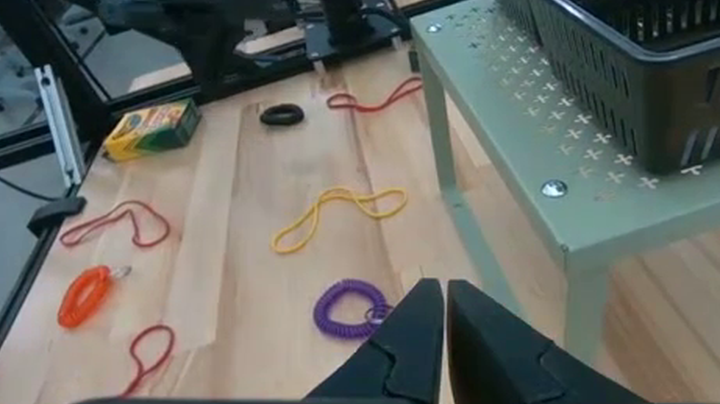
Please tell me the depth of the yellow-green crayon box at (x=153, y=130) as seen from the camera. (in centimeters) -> It's about 59.8 centimeters away.
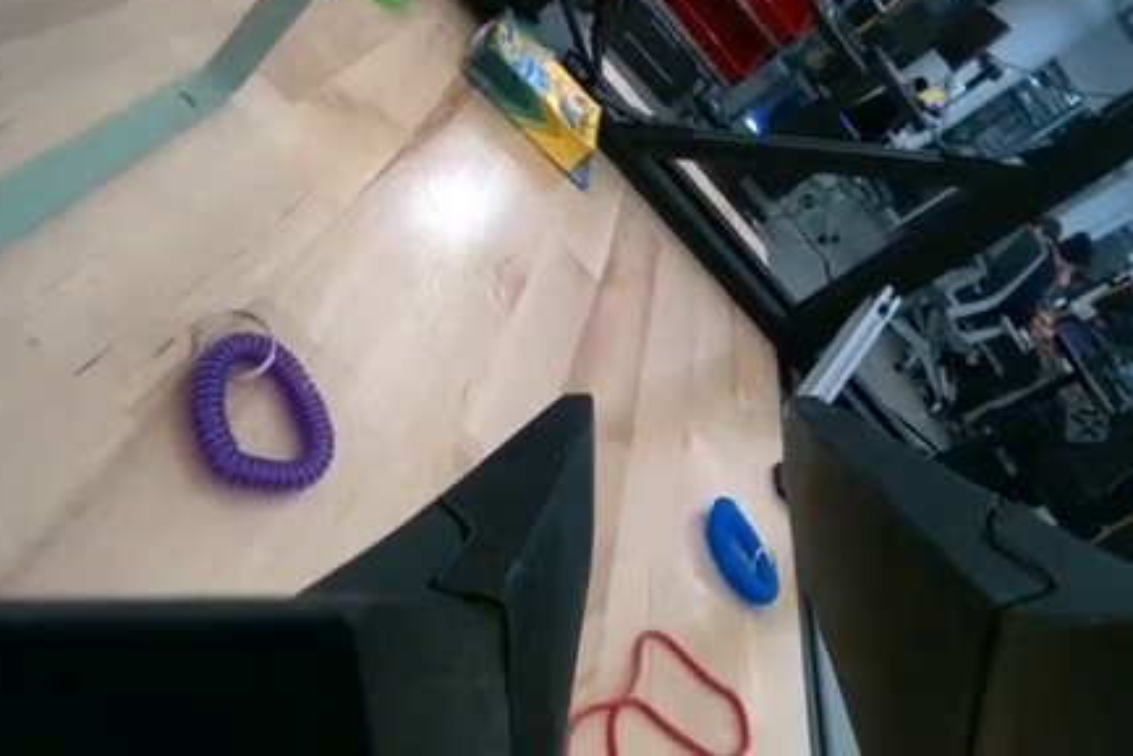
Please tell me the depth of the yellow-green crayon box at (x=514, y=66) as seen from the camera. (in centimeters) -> It's about 53.6 centimeters away.
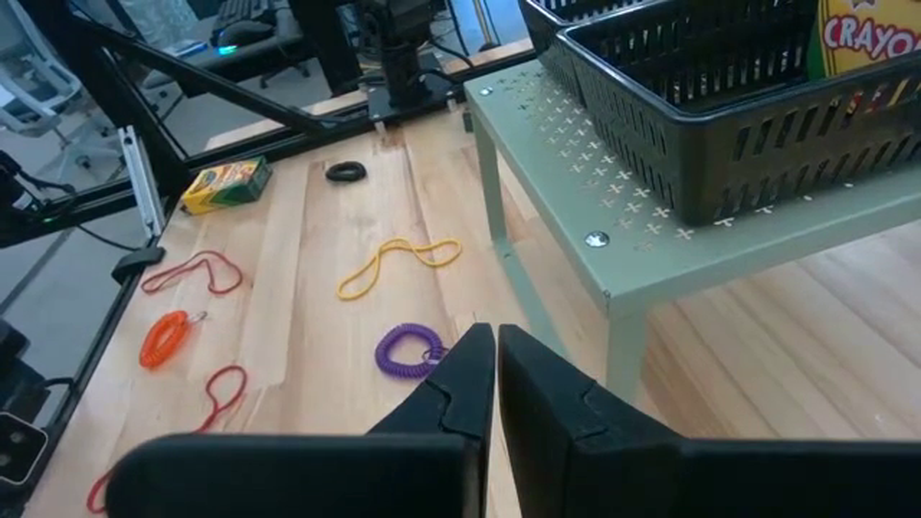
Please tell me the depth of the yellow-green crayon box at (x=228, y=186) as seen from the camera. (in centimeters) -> It's about 59.6 centimeters away.
